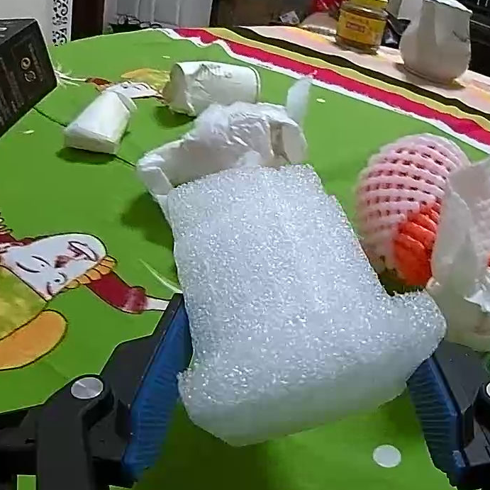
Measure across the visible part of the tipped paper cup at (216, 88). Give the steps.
True size ≈ 9.1 cm
Endpoints: (164, 88), (259, 88)
Size in the image = 259 - 164 = 95 px
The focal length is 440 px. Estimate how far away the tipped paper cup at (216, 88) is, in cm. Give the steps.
Distance from the camera = focal length · true size / size in the image = 440 · 9.1 / 95 = 42.1 cm
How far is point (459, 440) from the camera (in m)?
0.065
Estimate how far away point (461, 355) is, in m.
0.089
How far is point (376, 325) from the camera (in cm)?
9.3
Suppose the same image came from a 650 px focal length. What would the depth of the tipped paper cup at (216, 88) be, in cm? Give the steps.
Distance from the camera = focal length · true size / size in the image = 650 · 9.1 / 95 = 62.3 cm
